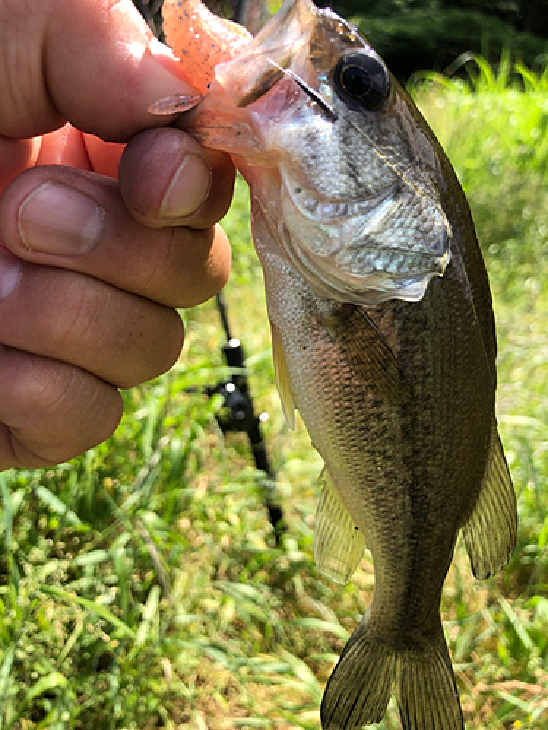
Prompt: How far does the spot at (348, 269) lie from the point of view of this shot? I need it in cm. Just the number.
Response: 55.2

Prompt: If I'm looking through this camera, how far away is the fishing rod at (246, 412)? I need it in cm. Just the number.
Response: 111.8

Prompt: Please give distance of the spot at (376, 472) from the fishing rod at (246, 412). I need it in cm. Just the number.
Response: 50.8

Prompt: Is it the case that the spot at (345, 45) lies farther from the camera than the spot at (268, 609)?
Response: no

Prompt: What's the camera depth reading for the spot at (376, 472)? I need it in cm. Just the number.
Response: 62.1

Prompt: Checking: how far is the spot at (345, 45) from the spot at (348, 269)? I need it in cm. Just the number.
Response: 13.1

